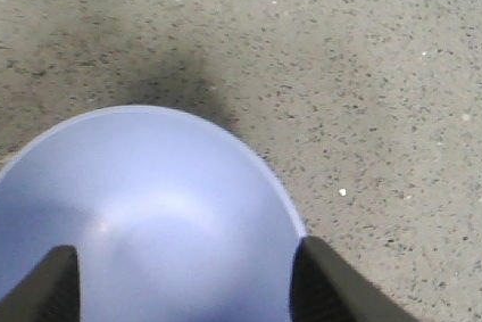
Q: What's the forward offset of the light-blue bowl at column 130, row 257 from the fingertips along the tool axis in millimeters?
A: 153 millimetres
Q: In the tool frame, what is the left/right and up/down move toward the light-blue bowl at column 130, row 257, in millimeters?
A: left: 30 millimetres, down: 95 millimetres
